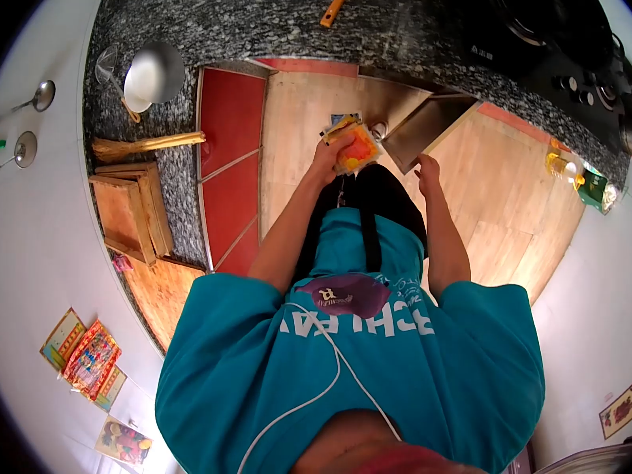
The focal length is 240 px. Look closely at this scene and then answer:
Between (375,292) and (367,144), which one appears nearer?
(375,292)

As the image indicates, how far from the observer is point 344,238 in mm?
469

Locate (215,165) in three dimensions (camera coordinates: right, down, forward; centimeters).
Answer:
(-61.6, -43.2, 134.4)

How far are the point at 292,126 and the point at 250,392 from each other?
48.17 inches

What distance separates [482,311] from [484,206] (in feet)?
4.274

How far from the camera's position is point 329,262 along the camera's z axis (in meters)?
0.444

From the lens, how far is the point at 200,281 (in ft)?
1.152

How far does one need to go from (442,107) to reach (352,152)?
30.95 inches

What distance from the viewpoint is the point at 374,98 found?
1060mm

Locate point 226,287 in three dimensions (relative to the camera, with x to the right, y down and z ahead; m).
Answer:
(-0.132, 0.075, 0.336)

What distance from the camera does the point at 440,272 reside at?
1.260 feet

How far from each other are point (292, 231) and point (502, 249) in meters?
1.595

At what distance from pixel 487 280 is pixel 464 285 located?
1542 mm

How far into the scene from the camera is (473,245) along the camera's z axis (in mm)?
1352

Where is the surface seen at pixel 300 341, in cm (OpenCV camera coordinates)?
(-1.9, 11.7, 25.4)

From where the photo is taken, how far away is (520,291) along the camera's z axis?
0.875ft

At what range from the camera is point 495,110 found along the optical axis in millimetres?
901

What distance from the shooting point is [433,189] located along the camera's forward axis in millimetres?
509

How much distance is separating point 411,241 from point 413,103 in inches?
35.54
